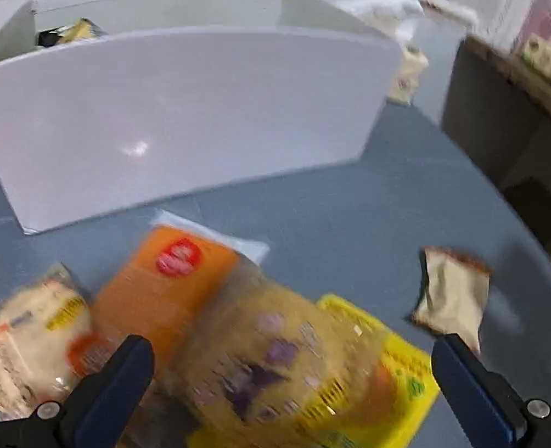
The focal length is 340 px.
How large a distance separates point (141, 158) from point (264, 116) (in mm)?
84

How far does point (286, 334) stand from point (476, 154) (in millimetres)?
1057

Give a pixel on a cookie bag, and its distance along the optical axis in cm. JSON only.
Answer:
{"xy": [269, 364], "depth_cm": 13.2}

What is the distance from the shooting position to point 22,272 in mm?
167

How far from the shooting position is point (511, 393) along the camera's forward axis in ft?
0.210

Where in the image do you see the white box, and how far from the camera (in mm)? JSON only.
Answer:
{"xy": [170, 123], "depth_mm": 185}

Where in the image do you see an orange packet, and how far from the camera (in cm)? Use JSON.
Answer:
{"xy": [165, 282], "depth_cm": 16.6}

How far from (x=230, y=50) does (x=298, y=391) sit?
170mm

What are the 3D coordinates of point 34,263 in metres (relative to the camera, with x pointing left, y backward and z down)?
(0.154, -0.174, 0.023)

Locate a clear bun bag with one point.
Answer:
[28,342]

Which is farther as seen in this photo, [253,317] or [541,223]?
[541,223]

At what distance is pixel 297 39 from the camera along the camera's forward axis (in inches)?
6.99

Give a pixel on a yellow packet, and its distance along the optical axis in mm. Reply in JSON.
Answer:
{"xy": [357, 430], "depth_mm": 128}

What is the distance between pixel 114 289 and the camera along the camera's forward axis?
0.162 m

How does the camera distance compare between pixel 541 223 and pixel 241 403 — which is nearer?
pixel 241 403

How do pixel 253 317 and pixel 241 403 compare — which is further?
pixel 253 317

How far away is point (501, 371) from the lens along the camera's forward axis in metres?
0.181

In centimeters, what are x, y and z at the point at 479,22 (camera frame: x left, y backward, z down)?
(-46.8, -57.9, -48.3)

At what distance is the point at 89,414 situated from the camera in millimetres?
63

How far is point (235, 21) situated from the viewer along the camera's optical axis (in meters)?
0.336

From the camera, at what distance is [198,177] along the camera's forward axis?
23.0 cm

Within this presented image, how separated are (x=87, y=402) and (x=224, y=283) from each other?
108 mm
